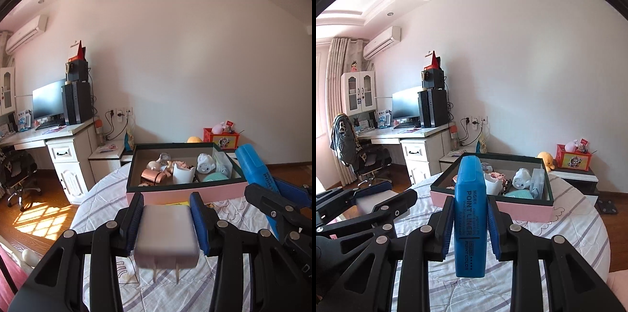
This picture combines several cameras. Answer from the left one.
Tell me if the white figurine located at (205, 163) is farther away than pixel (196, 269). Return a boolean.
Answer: True
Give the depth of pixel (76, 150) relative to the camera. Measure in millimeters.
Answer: 1033 mm.
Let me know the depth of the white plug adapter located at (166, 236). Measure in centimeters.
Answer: 8.0 cm.
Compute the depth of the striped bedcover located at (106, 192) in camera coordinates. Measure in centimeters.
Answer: 35.9 cm.
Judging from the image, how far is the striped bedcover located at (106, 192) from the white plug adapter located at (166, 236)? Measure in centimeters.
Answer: 31.2 cm.
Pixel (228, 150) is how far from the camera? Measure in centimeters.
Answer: 133.7 cm.
